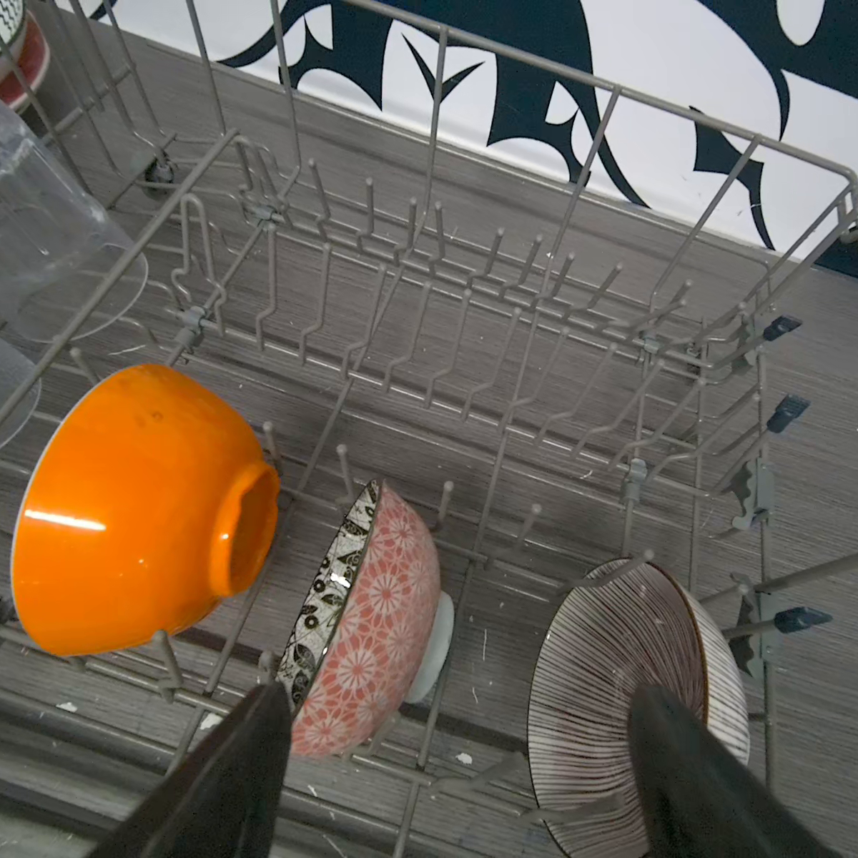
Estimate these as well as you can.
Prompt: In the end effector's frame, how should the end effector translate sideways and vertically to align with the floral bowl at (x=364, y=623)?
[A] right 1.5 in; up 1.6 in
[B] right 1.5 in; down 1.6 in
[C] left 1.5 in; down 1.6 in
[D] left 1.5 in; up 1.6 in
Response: C

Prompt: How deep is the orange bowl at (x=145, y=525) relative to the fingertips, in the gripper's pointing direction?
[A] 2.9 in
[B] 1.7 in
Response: A

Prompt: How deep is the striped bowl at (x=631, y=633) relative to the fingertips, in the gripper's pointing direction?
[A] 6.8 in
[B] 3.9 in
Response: B

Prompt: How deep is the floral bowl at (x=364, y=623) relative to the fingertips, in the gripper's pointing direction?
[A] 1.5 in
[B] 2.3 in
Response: B

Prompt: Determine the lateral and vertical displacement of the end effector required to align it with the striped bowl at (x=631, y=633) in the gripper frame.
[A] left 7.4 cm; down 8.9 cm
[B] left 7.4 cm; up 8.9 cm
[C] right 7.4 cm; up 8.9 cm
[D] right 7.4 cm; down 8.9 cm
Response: D

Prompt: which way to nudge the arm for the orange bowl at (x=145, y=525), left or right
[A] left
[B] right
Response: A

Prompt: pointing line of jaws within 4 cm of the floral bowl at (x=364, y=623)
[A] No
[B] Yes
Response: A

